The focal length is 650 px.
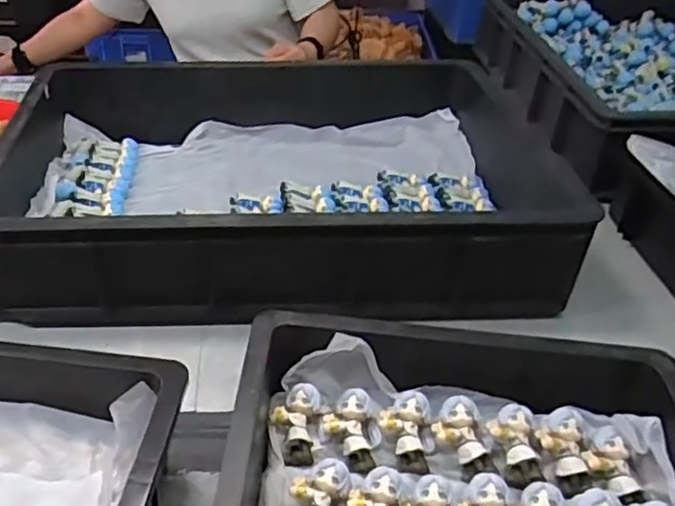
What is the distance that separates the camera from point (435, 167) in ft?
2.88

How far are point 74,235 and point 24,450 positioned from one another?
7.08 inches

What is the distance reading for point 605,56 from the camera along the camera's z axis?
3.400 ft

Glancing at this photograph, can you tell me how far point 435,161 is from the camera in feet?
2.90

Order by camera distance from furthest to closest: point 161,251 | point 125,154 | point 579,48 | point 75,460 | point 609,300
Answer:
point 579,48 > point 125,154 > point 609,300 > point 161,251 > point 75,460

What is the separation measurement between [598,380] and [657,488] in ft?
0.30

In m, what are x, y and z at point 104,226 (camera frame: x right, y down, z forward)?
(-0.199, -0.023, 0.538)

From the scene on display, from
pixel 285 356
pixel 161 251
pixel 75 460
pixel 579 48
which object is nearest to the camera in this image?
pixel 75 460

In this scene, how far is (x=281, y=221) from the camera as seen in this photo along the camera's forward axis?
1.918ft

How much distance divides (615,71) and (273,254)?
657 millimetres

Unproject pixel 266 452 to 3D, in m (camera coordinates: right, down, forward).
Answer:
(-0.054, 0.149, 0.483)

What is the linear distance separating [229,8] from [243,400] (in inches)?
38.58

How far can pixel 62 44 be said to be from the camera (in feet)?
4.56

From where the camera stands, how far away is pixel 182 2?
1232 mm

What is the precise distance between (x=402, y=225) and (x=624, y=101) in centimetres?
48.3

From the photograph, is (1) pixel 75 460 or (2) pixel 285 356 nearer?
(1) pixel 75 460

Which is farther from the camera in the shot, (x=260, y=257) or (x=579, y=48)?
(x=579, y=48)

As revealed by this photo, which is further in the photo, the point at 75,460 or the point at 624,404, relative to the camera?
the point at 624,404

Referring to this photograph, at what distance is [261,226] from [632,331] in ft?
1.29

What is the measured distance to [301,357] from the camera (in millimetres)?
500

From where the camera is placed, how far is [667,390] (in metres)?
0.49

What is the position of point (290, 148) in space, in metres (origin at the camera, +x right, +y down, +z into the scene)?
(-0.068, -0.145, 0.905)

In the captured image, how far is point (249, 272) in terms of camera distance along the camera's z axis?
0.60 meters
